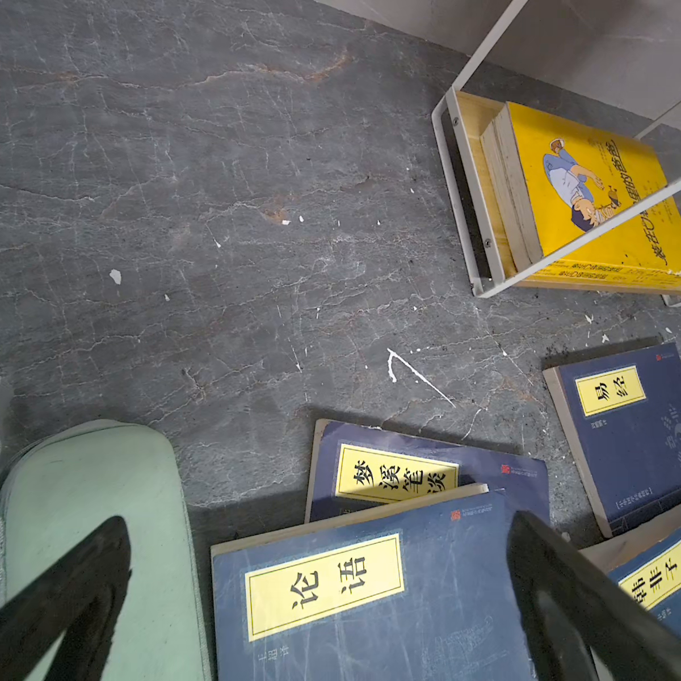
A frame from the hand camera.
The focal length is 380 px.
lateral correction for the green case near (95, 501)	left
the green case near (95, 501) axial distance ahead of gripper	6.3 centimeters
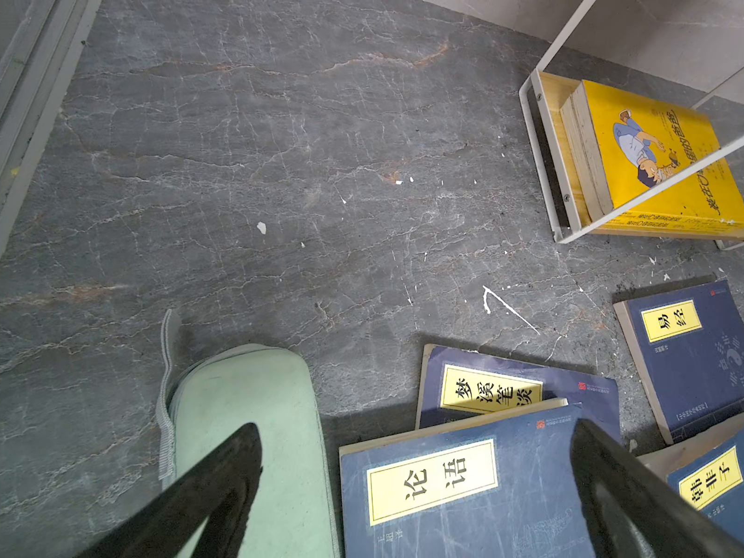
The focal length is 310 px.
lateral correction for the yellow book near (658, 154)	right
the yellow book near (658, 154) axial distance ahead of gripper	29.9 centimeters
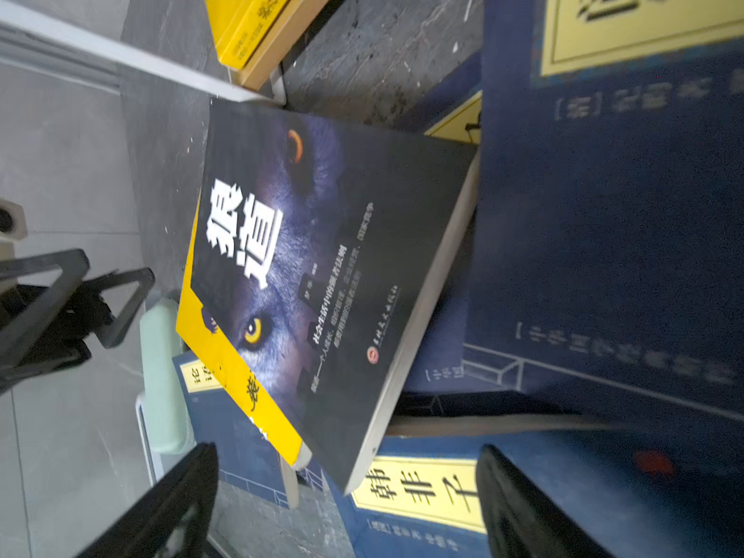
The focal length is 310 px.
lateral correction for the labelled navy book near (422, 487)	right
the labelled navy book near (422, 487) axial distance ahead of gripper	2.4 centimeters
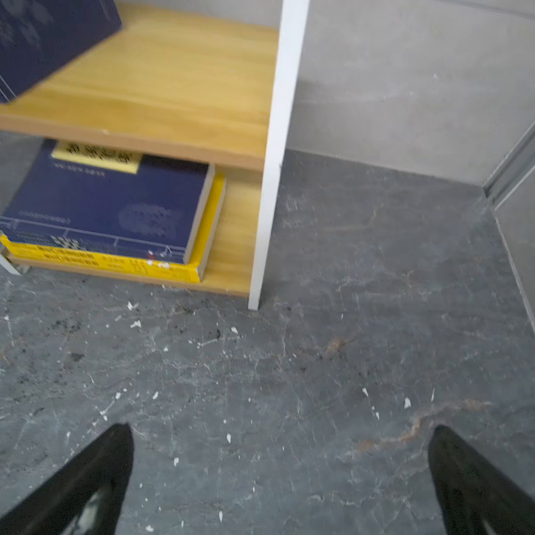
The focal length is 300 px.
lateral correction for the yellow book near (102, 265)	left
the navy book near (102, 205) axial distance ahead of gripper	24.6 centimeters
